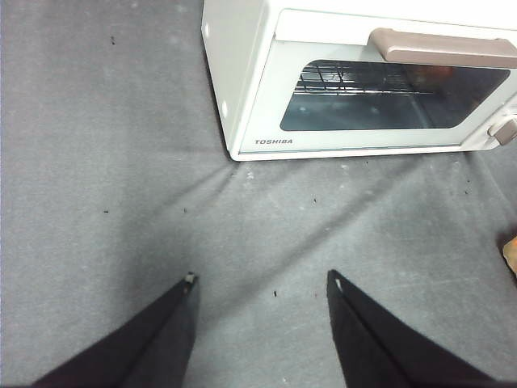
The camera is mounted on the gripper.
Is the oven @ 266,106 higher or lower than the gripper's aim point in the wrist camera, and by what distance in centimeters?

Up 3.1 centimetres.

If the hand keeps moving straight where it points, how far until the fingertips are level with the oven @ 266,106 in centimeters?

22.5 centimetres.

